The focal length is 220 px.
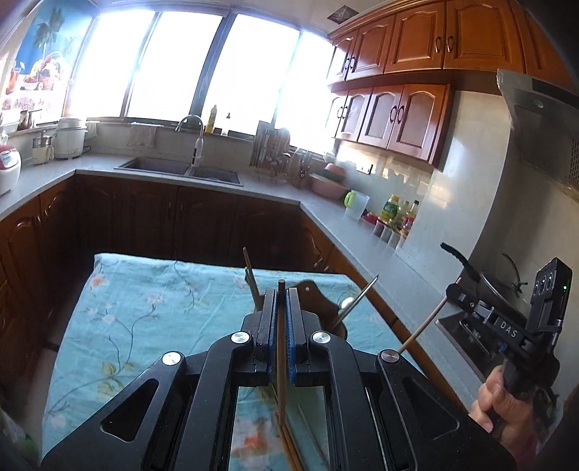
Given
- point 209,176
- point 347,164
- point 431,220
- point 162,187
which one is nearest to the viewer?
point 431,220

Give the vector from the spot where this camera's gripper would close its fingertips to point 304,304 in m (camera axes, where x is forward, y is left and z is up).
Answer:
(0.209, -0.041, -0.070)

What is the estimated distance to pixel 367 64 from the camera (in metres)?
0.97

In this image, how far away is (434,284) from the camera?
74.9 cm

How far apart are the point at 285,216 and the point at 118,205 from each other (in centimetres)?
99.0

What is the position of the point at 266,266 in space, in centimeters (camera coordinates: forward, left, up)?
(144.9, 7.7, -19.1)

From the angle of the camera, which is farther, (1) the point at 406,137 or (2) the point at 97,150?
(2) the point at 97,150

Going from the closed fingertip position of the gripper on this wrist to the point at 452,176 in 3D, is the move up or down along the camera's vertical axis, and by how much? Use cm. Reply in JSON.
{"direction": "up", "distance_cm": 28.8}

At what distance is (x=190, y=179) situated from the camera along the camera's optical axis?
3.730 feet

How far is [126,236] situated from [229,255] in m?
0.66

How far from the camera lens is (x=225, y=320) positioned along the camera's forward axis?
447 mm

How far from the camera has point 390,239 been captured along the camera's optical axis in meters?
1.06

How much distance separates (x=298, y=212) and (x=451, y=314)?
37.90 inches

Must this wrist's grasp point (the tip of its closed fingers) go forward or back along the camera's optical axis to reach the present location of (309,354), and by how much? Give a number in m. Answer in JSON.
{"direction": "back", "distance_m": 0.056}

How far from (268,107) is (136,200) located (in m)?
1.22

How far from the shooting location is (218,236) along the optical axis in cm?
127.4

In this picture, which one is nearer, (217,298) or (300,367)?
(300,367)

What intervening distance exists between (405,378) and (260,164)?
1541mm

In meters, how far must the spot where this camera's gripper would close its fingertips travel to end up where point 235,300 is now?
0.41

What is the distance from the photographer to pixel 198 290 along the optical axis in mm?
499

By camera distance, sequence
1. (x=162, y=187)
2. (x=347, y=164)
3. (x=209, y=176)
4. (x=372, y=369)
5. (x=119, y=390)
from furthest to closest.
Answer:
1. (x=347, y=164)
2. (x=209, y=176)
3. (x=162, y=187)
4. (x=119, y=390)
5. (x=372, y=369)

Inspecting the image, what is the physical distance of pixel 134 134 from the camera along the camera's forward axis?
3.947 feet

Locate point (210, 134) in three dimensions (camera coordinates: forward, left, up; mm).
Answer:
(1392, 478, 713)

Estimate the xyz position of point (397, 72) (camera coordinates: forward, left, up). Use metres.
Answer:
(0.770, -0.595, 0.824)

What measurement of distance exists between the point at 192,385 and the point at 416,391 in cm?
7.5

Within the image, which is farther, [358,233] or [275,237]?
[275,237]

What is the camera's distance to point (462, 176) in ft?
2.14
